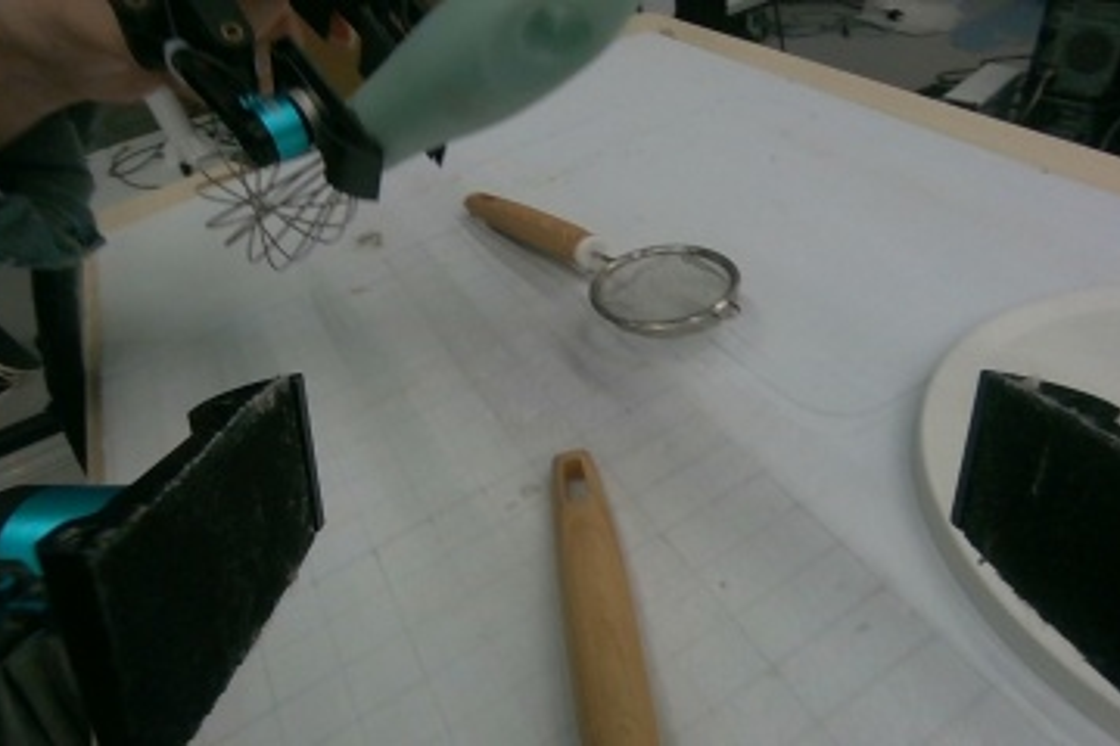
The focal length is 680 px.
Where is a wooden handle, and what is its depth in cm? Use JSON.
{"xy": [611, 685], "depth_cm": 19.2}
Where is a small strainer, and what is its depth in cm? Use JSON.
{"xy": [661, 287], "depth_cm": 32.5}
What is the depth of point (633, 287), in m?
0.33
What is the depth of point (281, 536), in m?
0.08
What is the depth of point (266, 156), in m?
0.17
